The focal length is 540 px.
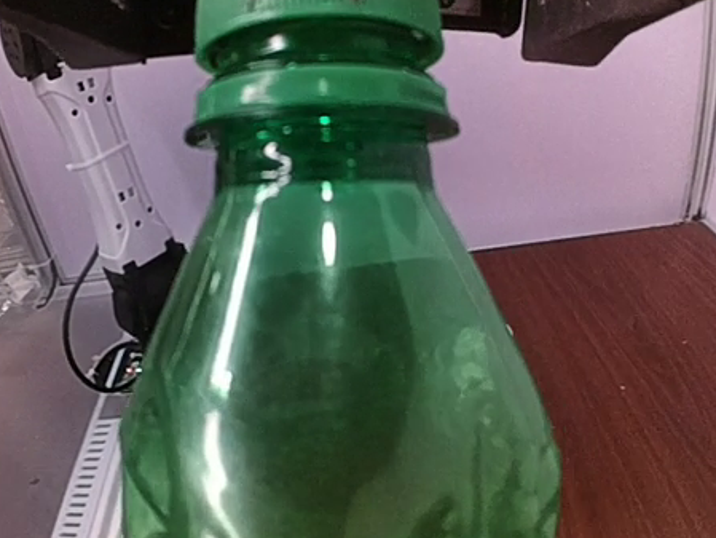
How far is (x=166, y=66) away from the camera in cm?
62.4

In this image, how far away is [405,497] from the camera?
5.1 cm

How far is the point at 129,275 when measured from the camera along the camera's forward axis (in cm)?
46.0

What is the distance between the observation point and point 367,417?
0.172ft

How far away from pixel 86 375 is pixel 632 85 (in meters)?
0.800

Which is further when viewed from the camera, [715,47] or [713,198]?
[713,198]

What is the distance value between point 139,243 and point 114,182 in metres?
0.061

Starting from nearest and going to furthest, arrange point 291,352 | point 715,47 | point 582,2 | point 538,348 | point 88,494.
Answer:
point 291,352, point 582,2, point 88,494, point 538,348, point 715,47

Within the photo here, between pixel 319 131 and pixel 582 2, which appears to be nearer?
pixel 319 131

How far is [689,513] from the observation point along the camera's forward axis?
0.355m

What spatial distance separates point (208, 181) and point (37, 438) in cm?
40.1

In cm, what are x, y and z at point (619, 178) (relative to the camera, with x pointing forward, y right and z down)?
(73.3, 38.9, -13.4)

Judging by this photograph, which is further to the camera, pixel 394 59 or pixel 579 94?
pixel 579 94

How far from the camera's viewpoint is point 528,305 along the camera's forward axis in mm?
606

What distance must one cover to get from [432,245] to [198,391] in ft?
0.102

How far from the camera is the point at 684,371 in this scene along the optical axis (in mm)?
485

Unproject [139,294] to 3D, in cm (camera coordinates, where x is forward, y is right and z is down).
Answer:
(46.9, -20.0, 2.3)

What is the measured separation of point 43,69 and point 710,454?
66.1 centimetres

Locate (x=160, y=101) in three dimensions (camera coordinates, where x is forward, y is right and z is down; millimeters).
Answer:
(648, -254, -219)

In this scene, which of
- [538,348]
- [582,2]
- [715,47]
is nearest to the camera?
[582,2]

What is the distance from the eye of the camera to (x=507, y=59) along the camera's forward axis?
2.078ft

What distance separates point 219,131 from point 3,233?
1022 millimetres

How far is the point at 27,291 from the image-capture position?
2.337 ft
